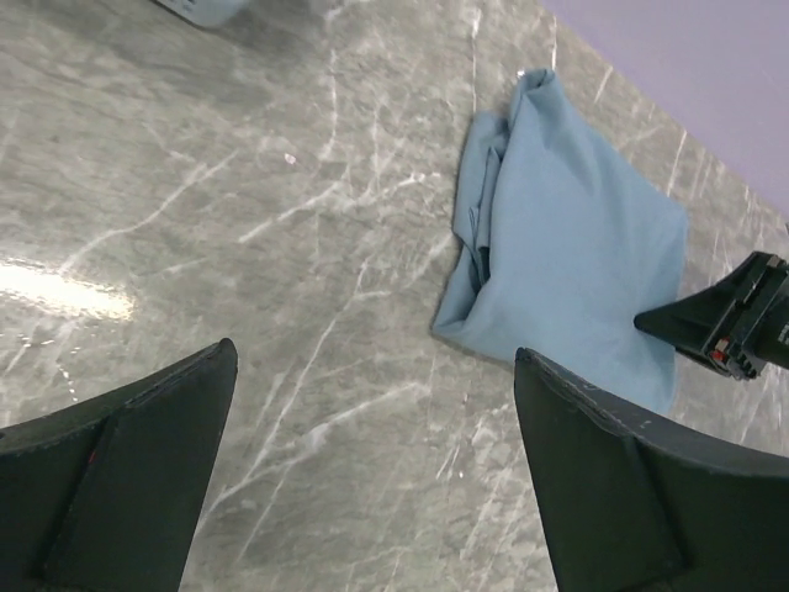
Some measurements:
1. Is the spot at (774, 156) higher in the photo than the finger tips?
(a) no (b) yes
(b) yes
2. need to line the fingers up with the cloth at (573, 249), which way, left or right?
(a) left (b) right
(b) right
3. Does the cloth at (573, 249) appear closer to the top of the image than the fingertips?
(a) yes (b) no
(a) yes
